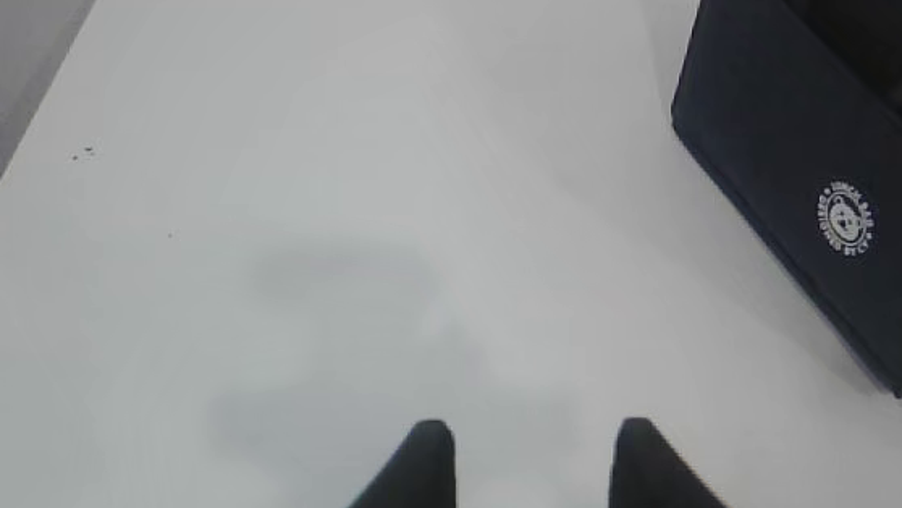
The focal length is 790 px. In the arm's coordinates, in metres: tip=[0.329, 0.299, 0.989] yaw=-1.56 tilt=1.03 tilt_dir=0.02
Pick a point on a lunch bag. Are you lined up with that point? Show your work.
Lunch bag: at (873, 148)
Where the gripper would land, going straight down: below the image
Error right in the image ≈ 0.130 m
Error up in the image ≈ 0.176 m
Image right, in the arm's axes = (cos(yaw), sin(yaw)) = (cos(-1.56), sin(-1.56)) = (0.011, -1.000)
Image up, in the arm's axes = (-sin(yaw), cos(yaw)) = (1.000, 0.011)
Move = error right * image right + error up * image up = 0.130 * (0.011, -1.000) + 0.176 * (1.000, 0.011) = (0.177, -0.128) m
Target = tip + move = (0.329, 0.299) + (0.177, -0.128) = (0.506, 0.171) m
Length of the move = sqrt(0.177^2 + (-0.128)^2) = 0.218 m
Lined up (within 0.02 m)? 0.218 >= 0.02, so no
